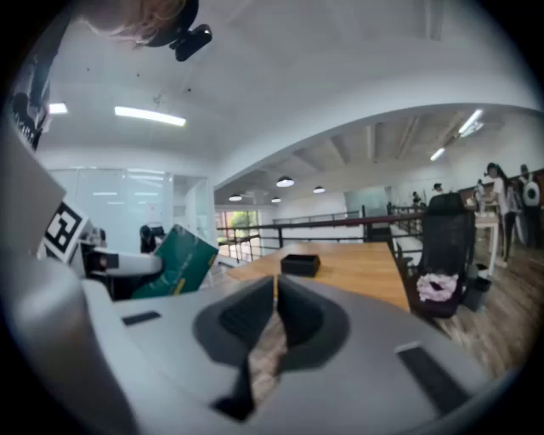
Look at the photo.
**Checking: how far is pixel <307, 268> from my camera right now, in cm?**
The depth is 64.8 centimeters.

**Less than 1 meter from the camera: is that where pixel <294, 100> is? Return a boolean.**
False

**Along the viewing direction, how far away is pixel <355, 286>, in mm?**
Roughly 481 millimeters.

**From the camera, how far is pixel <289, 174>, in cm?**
That's 695.8 centimeters.

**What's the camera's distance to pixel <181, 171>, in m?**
About 2.734 meters.

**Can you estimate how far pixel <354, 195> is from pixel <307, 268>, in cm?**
Roughly 698.8 centimeters in a straight line.

